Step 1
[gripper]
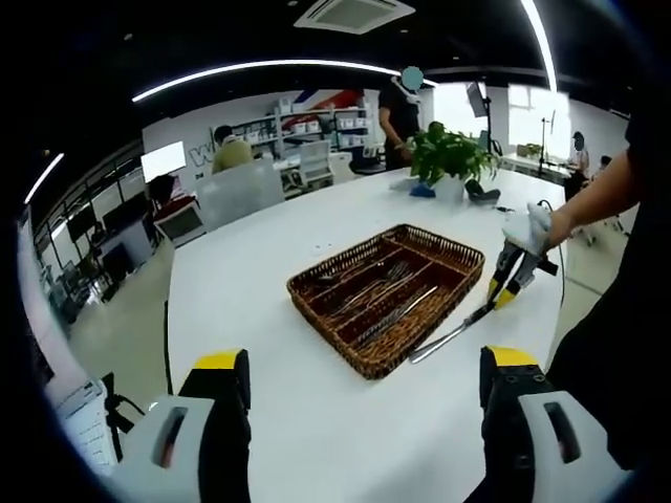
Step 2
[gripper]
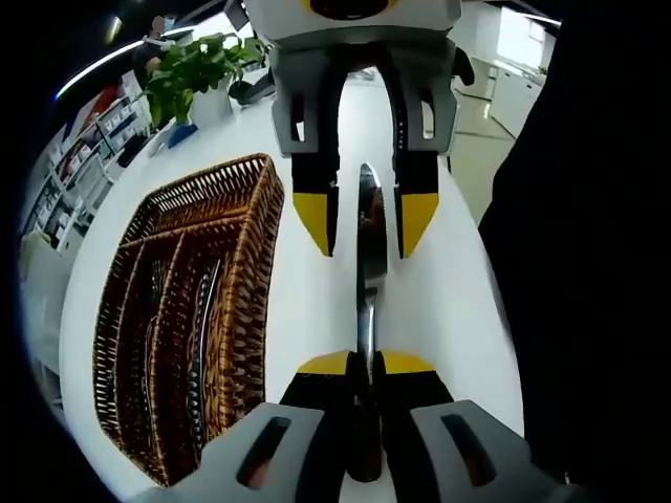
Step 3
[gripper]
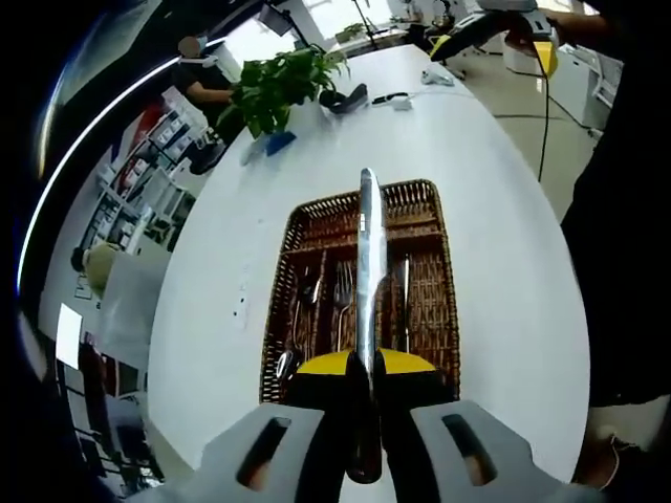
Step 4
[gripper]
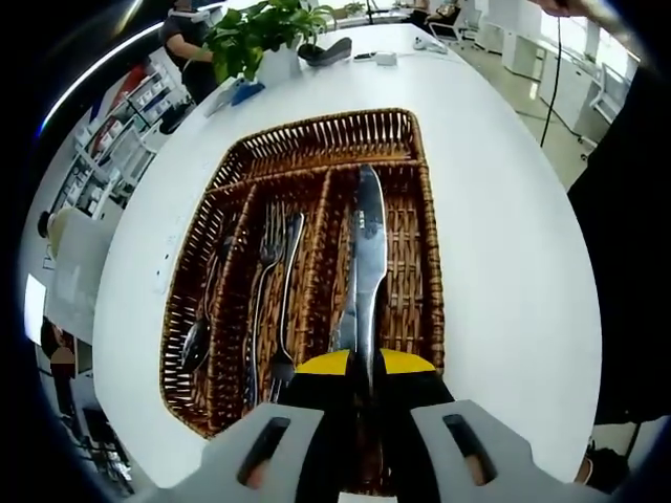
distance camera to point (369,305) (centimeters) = 12.7
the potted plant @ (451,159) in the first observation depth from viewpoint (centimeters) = 70.9
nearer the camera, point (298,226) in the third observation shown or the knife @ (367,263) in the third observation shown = knife @ (367,263) in the third observation shown
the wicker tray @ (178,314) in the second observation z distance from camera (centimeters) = 14.9
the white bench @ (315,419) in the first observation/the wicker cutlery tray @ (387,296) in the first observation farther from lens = wicker cutlery tray
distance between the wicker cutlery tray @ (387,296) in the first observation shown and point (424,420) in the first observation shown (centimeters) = 21.0
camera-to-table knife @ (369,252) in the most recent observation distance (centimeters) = 13.9
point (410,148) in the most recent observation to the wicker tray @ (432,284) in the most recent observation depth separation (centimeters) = 10.0
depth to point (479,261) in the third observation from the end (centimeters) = 18.4
